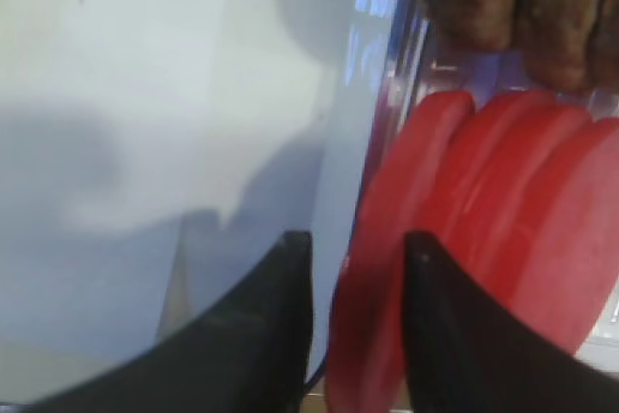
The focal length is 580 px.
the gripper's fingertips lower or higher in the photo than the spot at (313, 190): lower
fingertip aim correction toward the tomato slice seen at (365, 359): right 0.001 m and down 0.012 m
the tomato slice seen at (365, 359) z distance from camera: 0.117 m
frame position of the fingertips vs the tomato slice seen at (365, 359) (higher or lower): higher
